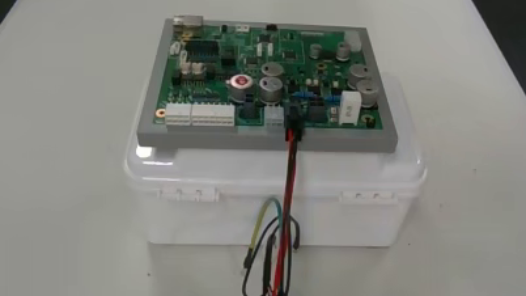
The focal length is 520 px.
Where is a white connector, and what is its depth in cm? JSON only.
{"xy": [199, 114], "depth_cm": 38.2}
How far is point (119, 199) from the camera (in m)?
0.505
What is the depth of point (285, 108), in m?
0.391
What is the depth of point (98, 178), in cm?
52.1
